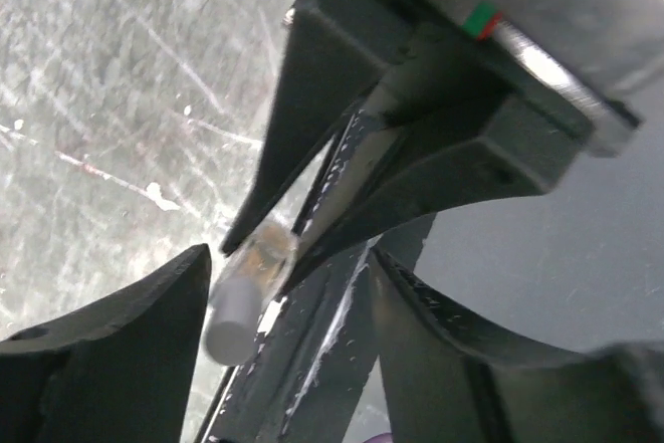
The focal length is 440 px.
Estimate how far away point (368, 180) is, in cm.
13.5
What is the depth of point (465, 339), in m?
0.07
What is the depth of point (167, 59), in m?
0.39
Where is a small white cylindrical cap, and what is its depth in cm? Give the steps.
Position in the image: (236, 297)
Opposite edges: (225, 365), (241, 276)
Span in pixels = √((241 - 225)² + (365 - 276)²) = 90 px
Real span ≈ 2.8 cm
Distance from the camera = focal length · real span / span in pixels = 440 · 2.8 / 90 = 13.7 cm
